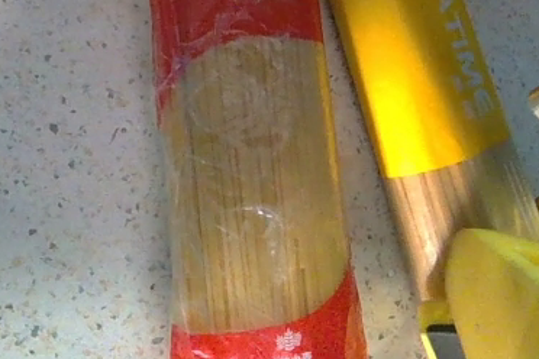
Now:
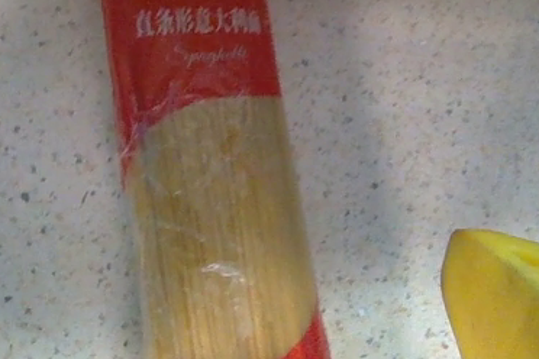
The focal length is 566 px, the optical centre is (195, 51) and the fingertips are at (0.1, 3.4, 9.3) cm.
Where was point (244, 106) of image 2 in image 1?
[288, 48]
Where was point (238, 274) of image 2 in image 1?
[276, 217]
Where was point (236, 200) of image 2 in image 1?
[277, 142]
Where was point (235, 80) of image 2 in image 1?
[281, 20]
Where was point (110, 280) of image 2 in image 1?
[139, 220]
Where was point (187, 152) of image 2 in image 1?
[229, 89]
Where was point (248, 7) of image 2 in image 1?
out of view
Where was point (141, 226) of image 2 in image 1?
[176, 162]
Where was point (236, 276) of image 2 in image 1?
[274, 219]
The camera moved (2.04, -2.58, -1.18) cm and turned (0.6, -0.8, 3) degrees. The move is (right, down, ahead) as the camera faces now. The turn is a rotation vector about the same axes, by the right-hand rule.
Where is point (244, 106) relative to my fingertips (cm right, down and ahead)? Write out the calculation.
Same point in image 1: (288, 48)
Lens distortion: small
Corrected for the turn = (288, 48) rotated by (-0.6, 0.8, -3) degrees = (296, 49)
Parallax in y = 49 - 106 = -57 px
Pixels from centre = 49 - 51 = -2 px
Depth = (focal length * move down - pixels from centre * move ahead) / parallax = (566 * (-2.58) - (-2) * (-1.18)) / (-57) = (-1460.28 - 2.36) / (-57) = -1462.64 / (-57) = 25.7 cm
Right of the camera = (x - centre x) * depth / focal length = (244 - 195) * 25.7 / 566 = 2.2 cm
Down from the camera = (y - centre y) * depth / focal length = (106 - 51) * 25.7 / 566 = 2.5 cm
From the fingertips = (right, down, depth) - fingertips = (2.2, 2.5, 25.7) - (0.1, 3.4, 9.3) = (2.1, -0.9, 16.4) cm
If I closed now, would that point be between the fingertips? no
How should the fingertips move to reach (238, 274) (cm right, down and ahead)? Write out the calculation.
Same point in image 1: (276, 217)
Lens distortion: small
Corrected for the turn = (276, 217) rotated by (-0.6, 0.8, -3) degrees = (293, 219)
Parallax in x = 293 - 238 = 55 px
Pixels from centre = 293 - 195 = 98 px
Depth = (focal length * move right - pixels from centre * move ahead) / parallax = (566 * 2.04 - 98 * (-1.18)) / 55 = (1154.64 - (-115.64)) / 55 = 1270.28 / 55 = 23.1 cm
Right of the camera = (x - centre x) * depth / focal length = (238 - 195) * 23.1 / 566 = 1.8 cm
Down from the camera = (y - centre y) * depth / focal length = (274 - 51) * 23.1 / 566 = 9.1 cm
From the fingertips = (right, down, depth) - fingertips = (1.8, 9.1, 23.1) - (0.1, 3.4, 9.3) = (1.7, 5.7, 13.8) cm
If I closed now, would that point be between the fingertips? no
